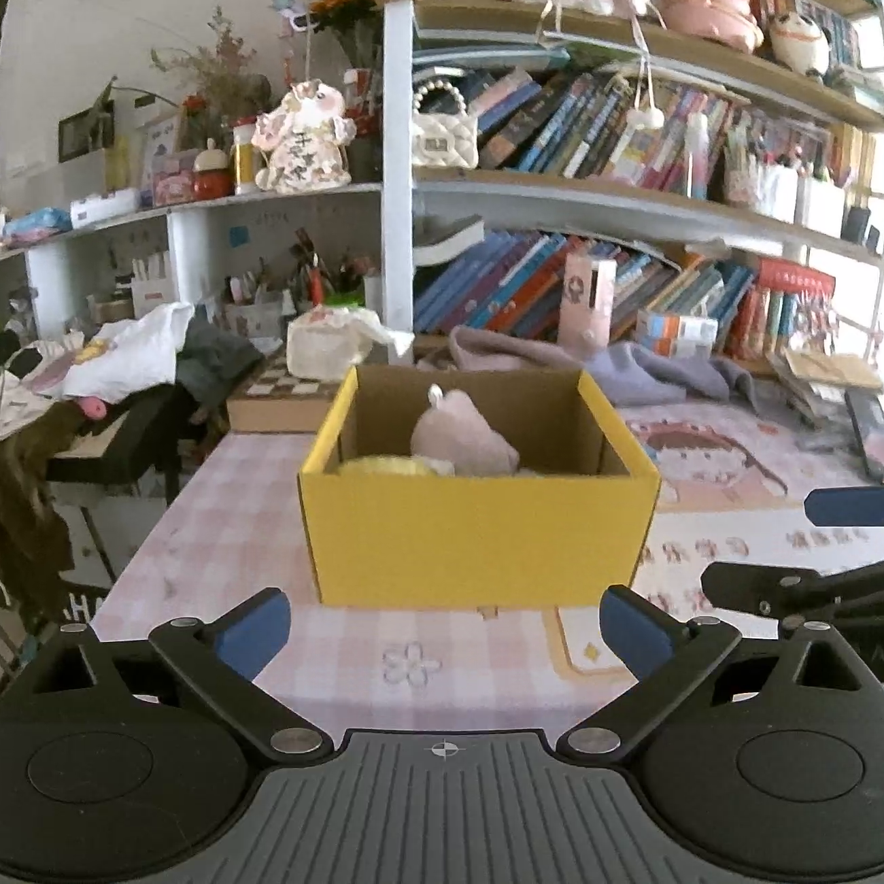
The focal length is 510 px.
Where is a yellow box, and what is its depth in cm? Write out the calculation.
Pixel: (553, 538)
Endpoints: (298, 485), (657, 493)
Size in the image = √((657 - 298)² + (493 - 485)²) = 359 px
True size ≈ 23.4 cm
Depth = focal length × true size / size in the image = 510 × 23.4 / 359 = 33.2 cm
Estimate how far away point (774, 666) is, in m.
0.072
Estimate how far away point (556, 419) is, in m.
0.515
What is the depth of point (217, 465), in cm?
54.6
